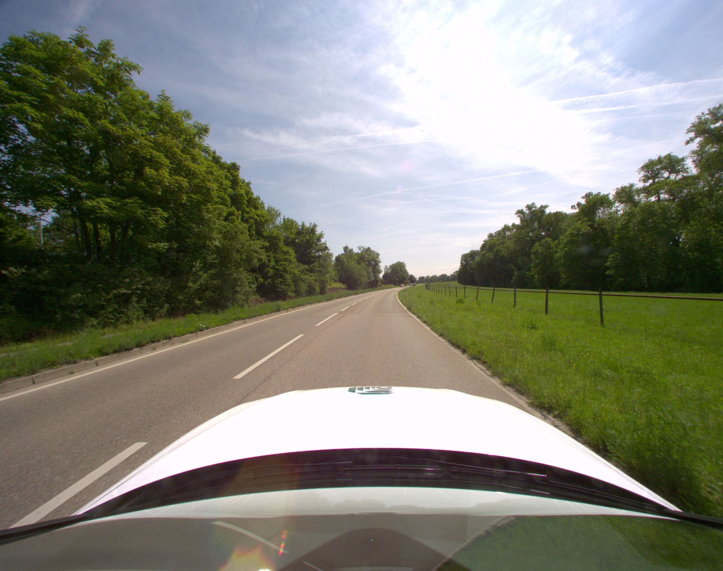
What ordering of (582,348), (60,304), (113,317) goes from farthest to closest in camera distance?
(113,317), (60,304), (582,348)

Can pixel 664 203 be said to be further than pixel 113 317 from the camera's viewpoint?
Yes

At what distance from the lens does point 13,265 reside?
32.1 ft

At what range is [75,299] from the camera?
8.82 metres

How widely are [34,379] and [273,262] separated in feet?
73.4

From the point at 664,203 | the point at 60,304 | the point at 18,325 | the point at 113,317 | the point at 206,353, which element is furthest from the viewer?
the point at 664,203

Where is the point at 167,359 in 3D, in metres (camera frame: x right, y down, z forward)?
(-4.30, 1.62, 5.84)

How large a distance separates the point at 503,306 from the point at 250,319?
524 inches

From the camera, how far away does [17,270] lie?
9.77 metres

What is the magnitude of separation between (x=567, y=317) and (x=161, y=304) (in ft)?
57.3

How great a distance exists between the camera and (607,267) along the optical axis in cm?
7136

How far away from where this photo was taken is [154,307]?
11.9 metres

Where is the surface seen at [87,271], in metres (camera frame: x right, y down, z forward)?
(-9.82, -0.45, 9.51)

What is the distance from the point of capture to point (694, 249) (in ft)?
157

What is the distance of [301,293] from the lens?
32728 millimetres

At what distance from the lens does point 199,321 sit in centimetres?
962

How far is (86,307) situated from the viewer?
946cm

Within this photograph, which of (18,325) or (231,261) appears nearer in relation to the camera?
(18,325)

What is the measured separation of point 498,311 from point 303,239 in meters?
32.1

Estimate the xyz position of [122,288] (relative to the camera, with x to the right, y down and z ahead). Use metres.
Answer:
(-9.28, 0.19, 10.31)

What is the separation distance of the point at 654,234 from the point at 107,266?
80.1 m

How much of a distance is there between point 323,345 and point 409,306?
970cm

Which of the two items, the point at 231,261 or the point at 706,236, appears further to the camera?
the point at 706,236
